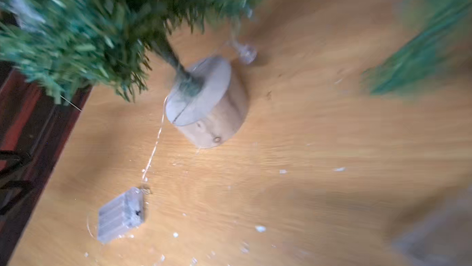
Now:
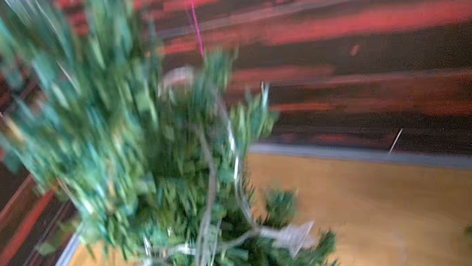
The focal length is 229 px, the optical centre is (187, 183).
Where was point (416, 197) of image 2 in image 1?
out of view
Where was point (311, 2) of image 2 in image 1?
out of view
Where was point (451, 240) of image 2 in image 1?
out of view
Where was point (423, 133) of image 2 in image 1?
out of view
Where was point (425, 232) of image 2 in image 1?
out of view
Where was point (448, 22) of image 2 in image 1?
out of view
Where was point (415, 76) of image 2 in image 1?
out of view
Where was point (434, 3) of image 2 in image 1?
out of view
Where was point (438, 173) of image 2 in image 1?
out of view
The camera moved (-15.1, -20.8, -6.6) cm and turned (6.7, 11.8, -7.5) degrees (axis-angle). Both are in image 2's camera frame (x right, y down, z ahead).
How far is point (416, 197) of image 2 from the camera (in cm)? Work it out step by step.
Match in image 1: out of view, so can't triangulate
Estimated depth ≈ 37.7 cm
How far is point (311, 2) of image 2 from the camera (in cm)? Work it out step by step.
Match in image 1: out of view, so can't triangulate
Estimated depth ≈ 30.4 cm
